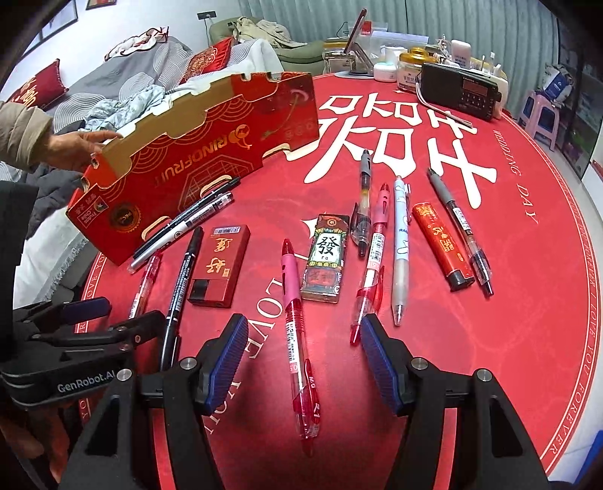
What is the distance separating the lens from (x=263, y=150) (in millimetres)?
232

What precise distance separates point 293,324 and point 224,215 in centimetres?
12.9

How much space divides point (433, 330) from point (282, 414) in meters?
0.101

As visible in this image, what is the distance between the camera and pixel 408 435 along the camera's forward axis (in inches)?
1.72

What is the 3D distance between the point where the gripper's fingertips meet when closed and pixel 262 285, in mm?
45

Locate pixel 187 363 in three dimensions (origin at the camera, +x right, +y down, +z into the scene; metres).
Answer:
(-0.043, 0.039, 0.072)

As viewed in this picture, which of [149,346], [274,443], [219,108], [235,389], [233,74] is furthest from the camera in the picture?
[233,74]

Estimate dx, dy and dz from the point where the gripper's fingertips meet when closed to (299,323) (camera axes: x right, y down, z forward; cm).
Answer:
(-0.4, 0.2, 0.2)

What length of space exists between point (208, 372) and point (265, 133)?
0.226m

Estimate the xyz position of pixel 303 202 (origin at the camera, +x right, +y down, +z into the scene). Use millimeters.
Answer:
(0, -48, 199)

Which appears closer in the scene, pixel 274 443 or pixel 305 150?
pixel 274 443

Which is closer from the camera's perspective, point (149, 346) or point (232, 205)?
point (149, 346)

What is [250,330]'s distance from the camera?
14.0 centimetres

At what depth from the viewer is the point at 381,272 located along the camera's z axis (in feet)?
0.482

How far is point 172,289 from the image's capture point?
168 mm

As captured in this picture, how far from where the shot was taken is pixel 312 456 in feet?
0.299

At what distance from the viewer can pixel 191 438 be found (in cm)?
4.1

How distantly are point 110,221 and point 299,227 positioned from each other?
0.604 feet

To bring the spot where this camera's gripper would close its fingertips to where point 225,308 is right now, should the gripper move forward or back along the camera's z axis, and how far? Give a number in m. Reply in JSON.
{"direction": "forward", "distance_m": 0.023}

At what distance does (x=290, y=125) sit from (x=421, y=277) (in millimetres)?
206

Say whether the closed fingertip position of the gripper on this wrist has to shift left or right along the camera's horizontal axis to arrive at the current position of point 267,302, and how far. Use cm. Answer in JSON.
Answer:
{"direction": "left", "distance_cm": 2.5}

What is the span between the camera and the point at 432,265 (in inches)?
5.73

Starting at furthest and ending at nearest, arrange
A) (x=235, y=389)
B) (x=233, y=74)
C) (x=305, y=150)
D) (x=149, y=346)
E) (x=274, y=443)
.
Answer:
(x=233, y=74), (x=305, y=150), (x=149, y=346), (x=235, y=389), (x=274, y=443)

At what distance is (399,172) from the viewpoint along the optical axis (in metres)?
0.208

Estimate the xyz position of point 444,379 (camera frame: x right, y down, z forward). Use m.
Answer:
(0.049, 0.043, 0.063)

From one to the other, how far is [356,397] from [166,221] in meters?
0.233

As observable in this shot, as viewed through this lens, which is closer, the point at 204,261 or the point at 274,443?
the point at 274,443
